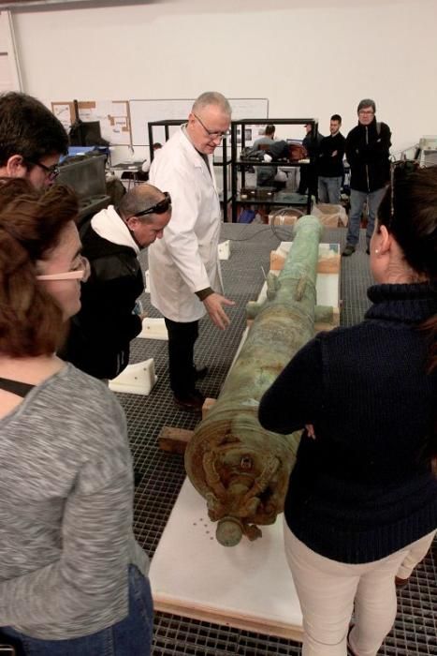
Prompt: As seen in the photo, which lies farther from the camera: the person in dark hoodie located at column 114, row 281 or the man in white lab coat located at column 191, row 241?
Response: the man in white lab coat

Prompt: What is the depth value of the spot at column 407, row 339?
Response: roughly 1.67 m

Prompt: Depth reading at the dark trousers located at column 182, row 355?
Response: roughly 3.67 m

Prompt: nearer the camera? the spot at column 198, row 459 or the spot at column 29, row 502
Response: the spot at column 29, row 502

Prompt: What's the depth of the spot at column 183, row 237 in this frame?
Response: roughly 3.25 m

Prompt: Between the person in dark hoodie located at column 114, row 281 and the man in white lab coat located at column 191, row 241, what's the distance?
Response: roughly 0.80 m

